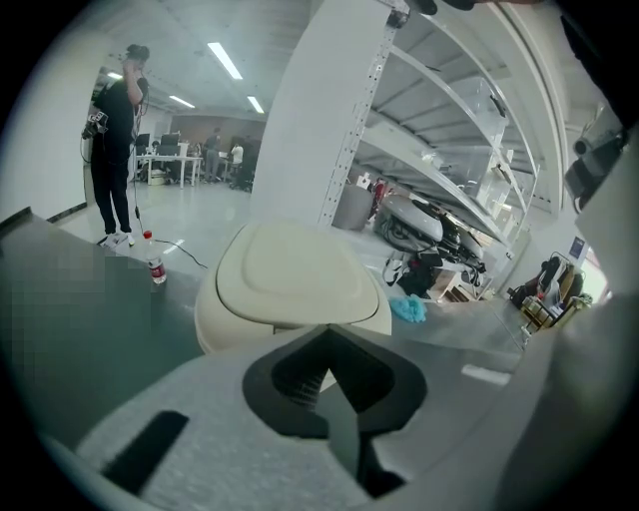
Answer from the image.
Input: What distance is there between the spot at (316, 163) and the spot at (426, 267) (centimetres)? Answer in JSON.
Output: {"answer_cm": 69.9}
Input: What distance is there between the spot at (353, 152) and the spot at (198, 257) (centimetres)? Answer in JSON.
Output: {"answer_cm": 146.7}
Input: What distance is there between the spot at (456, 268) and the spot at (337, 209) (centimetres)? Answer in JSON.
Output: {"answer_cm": 95.5}
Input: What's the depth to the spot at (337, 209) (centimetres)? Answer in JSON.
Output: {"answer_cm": 71.1}
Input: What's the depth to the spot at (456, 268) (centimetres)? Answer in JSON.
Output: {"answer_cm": 86.9}
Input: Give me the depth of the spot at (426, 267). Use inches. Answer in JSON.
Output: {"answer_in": 26.6}
